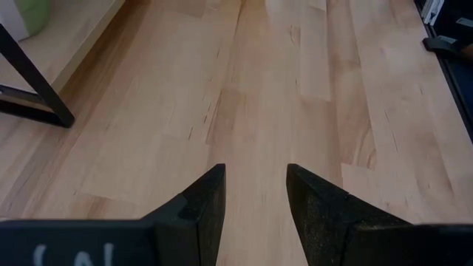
Q1. How should I move — left/right, up/down — so the gripper aims at the black-framed rack at column 60, row 117? Use a full sentence.
A1. You point straight at the black-framed rack at column 60, row 117 after moving 155 millimetres to the left and 3 millimetres up.

Q2. Robot self-check: advance 200 millimetres in gripper direction; still short of the black-framed rack at column 60, row 117? Write 1 for yes and 0 for no.
A2. 0

